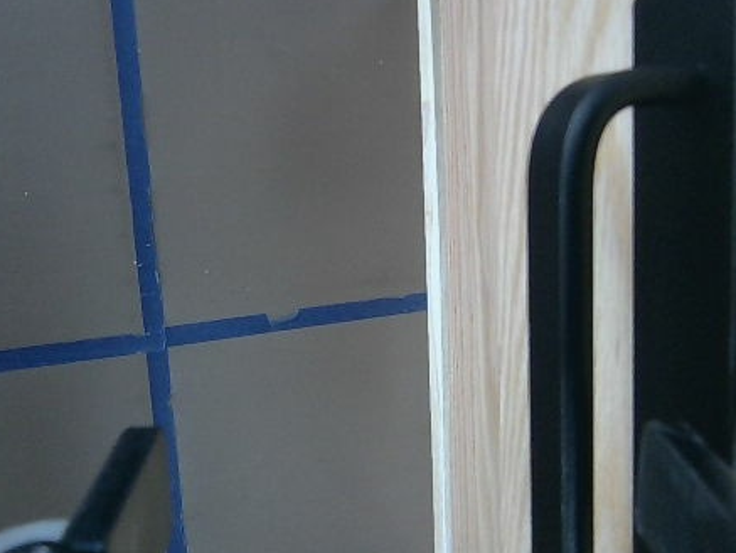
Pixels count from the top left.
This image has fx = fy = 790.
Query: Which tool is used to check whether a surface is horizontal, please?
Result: A spirit level.
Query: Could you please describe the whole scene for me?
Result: A brownish-grey surface marked with crossing blue lines fills the left side of the view. On the right is light wood with visible grain and a long black handle. Dark gripper fingers show at the bottom corners, with part of a curved white object at the lower left.
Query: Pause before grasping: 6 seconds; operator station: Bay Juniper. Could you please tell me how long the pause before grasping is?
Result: The pause before grasping is 6 seconds.
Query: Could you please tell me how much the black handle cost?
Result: I can't tell from the photo.
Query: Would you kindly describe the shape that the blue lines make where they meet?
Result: The blue lines meet to form a slightly tilted cross.
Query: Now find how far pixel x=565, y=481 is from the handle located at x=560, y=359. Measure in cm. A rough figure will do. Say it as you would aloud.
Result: two centimetres
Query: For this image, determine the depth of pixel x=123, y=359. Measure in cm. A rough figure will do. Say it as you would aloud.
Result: thirty-five centimetres
